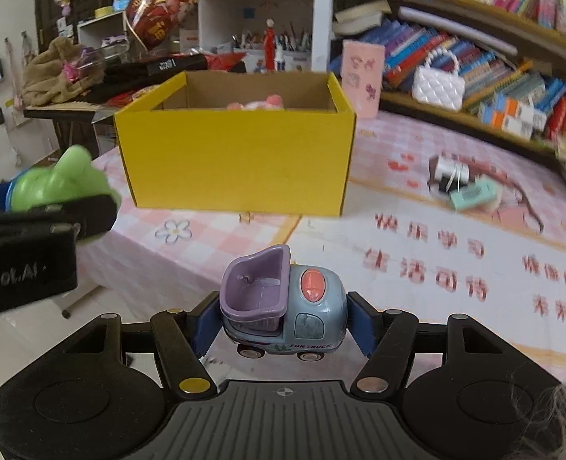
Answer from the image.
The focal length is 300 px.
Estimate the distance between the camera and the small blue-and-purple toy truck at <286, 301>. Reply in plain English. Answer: 10.8 centimeters from the camera.
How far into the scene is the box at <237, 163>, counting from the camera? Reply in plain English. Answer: 28.4 centimeters or so.
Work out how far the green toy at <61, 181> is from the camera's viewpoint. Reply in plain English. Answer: I'd estimate 10.5 centimeters.
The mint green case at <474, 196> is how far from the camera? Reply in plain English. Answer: I'd say 32.6 centimeters.
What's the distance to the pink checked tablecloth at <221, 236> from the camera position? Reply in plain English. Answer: 29.5 centimeters or so.
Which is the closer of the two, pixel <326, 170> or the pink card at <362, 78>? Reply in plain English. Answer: Pixel <326, 170> sits closer.
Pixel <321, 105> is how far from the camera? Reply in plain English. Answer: Looks like 43.4 centimeters.
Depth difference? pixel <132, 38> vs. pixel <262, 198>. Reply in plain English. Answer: 45.6 centimeters more distance.
